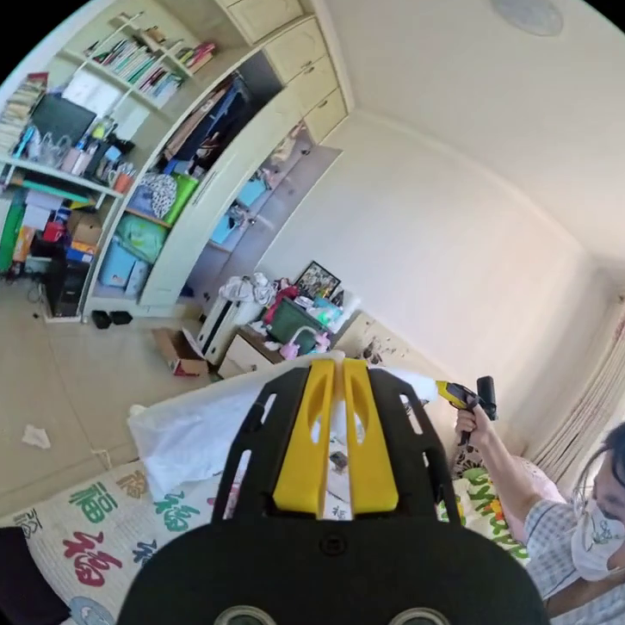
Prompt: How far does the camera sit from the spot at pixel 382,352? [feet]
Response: 6.7ft

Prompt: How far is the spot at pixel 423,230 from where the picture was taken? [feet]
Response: 6.9ft

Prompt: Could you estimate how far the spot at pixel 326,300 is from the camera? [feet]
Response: 6.7ft

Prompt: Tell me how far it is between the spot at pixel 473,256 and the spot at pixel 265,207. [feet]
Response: 7.3ft

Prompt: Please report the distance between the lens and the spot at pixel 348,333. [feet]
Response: 7.1ft

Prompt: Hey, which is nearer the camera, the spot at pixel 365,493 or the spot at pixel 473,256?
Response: The spot at pixel 365,493

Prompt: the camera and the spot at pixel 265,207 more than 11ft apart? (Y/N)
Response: N

